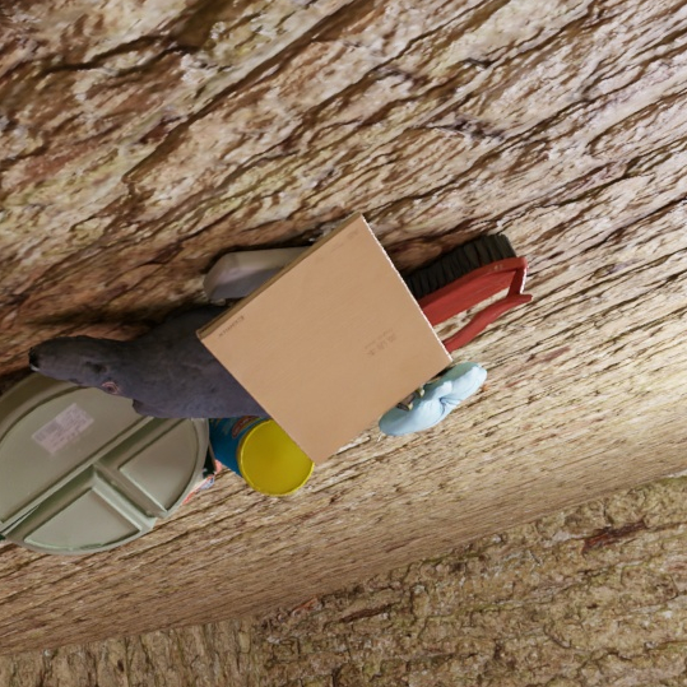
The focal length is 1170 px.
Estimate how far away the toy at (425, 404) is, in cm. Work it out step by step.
Edges: (386, 435), (483, 367)
Physical size ≈ 13.9 cm
Apparent size = √((483 - 386)² + (435 - 367)²) = 118 px
Depth = focal length × physical size / apparent size = 1170 × 13.9 / 118 = 137.8 cm
